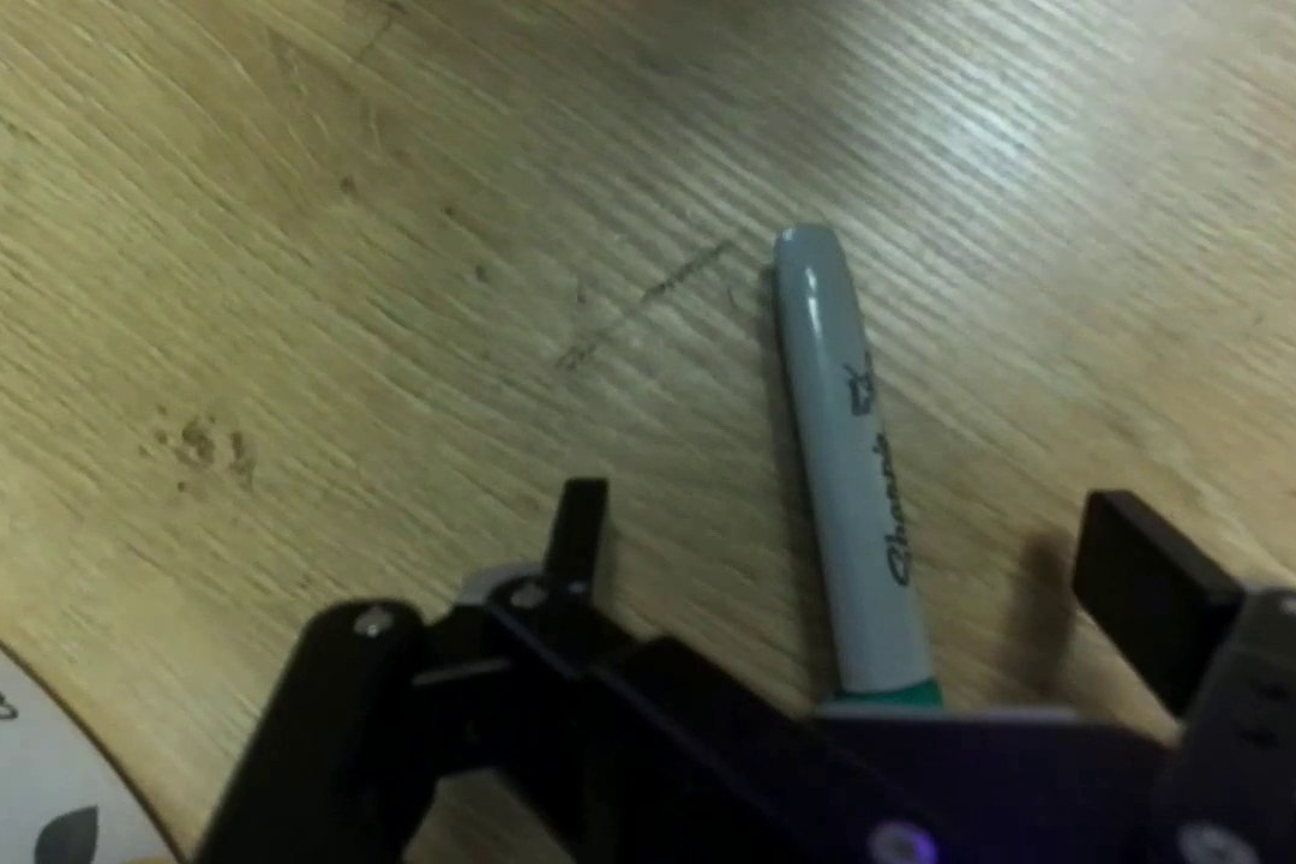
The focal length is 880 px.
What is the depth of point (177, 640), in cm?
17.5
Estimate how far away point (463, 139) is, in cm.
18.5
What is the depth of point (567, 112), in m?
0.184
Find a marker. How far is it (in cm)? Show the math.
Pixel: (849, 466)
Edges: (807, 478), (891, 461)
Span in pixels = √((891 - 807)² + (478 - 461)²) = 86 px
Actual span ≈ 1.5 cm
Distance = focal length · actual span / span in pixels = 880 · 1.5 / 86 = 15.3 cm
